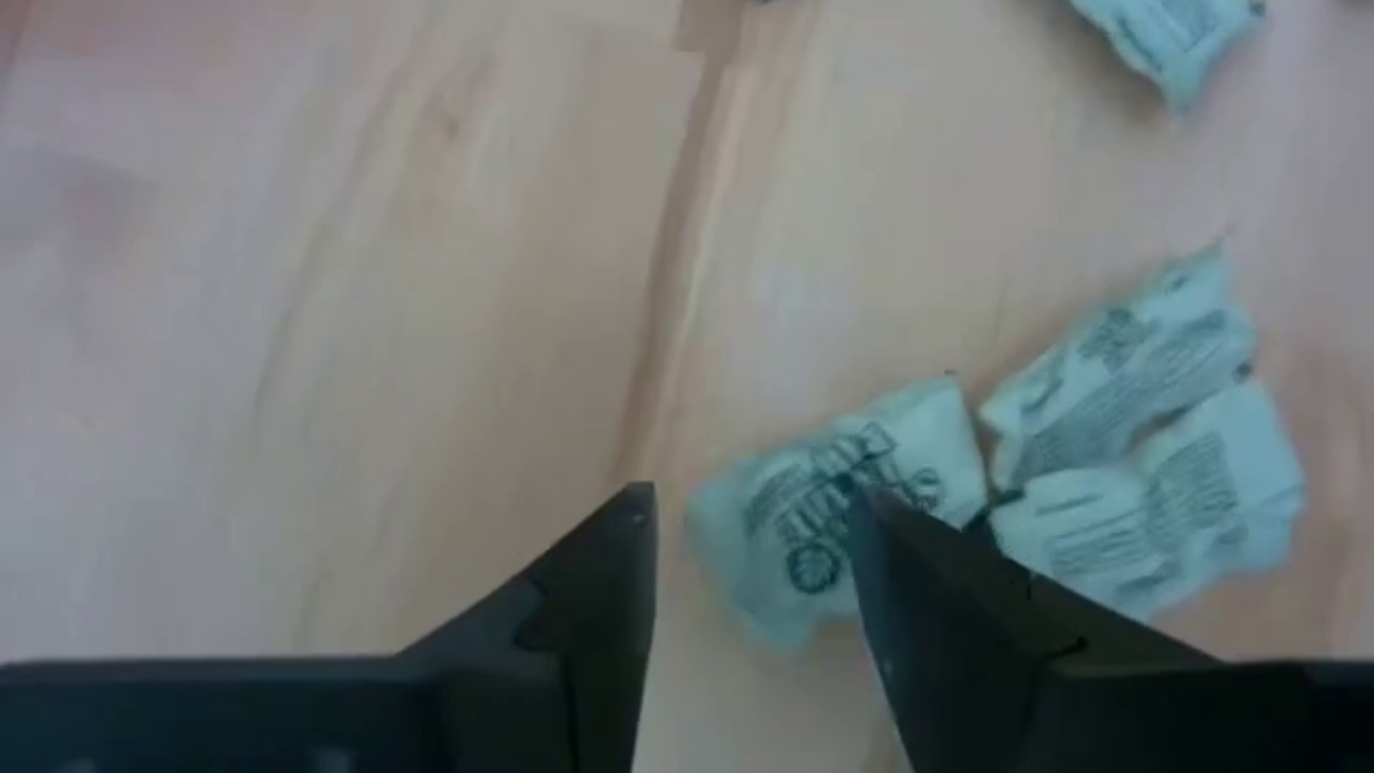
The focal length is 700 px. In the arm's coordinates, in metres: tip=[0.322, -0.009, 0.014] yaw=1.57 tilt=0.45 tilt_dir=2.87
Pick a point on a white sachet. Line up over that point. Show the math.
White sachet: pixel (765, 514)
Where the gripper would land: (752, 512)
Gap right in the picture ≈ 0.002 m
Gap up in the picture ≈ -0.001 m
Picture right, in the arm's axes = (cos(yaw), sin(yaw)) = (cos(1.57), sin(1.57)) = (0.001, 1.000)
Picture up, in the arm's axes = (-sin(yaw), cos(yaw)) = (-1.000, 0.001)
Move = gap right * picture right + gap up * picture up = 0.002 * (0.001, 1.000) + (-0.001) * (-1.000, 0.001) = (0.001, 0.002) m
Target = tip + move = (0.322, -0.009) + (0.001, 0.002) = (0.323, -0.007) m
Distance to move = sqrt(0.001^2 + 0.002^2) = 0.002 m
Lined up before the move (within 0.02 m)? 0.002 < 0.02, so yes
